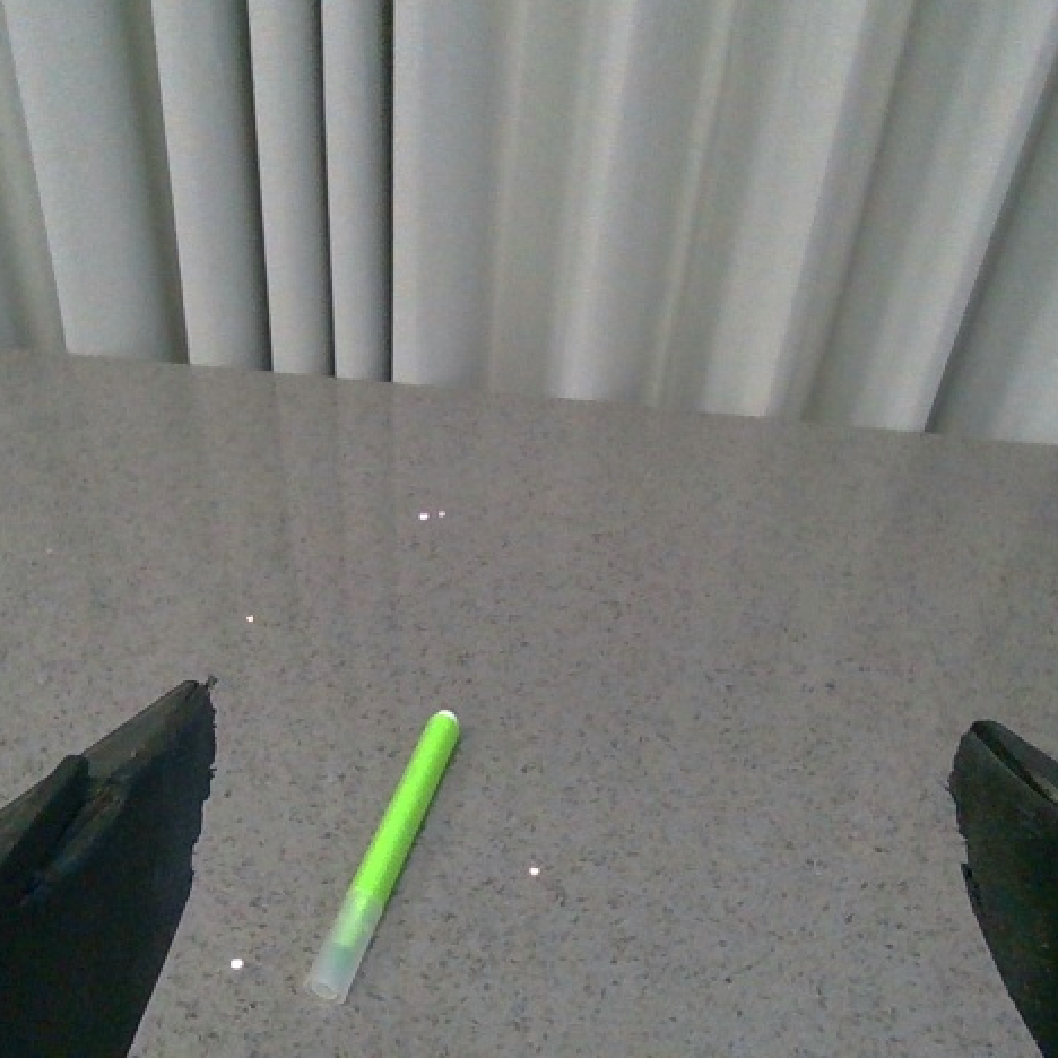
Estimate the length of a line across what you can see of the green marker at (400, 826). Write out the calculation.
True span ≈ 13.0 cm
Edge pixels: (321, 998), (453, 713)
Span in the image = √((453 - 321)² + (998 - 713)²) = 314 px
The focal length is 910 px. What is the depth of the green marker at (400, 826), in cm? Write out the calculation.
Depth = focal length · true span / span in the image = 910 · 13.0 / 314 = 37.7 cm
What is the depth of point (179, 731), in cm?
8.9
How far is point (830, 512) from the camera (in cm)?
59.3
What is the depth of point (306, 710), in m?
0.42
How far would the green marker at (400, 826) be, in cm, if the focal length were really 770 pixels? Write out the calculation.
Depth = focal length · true span / span in the image = 770 · 13.0 / 314 = 31.9 cm
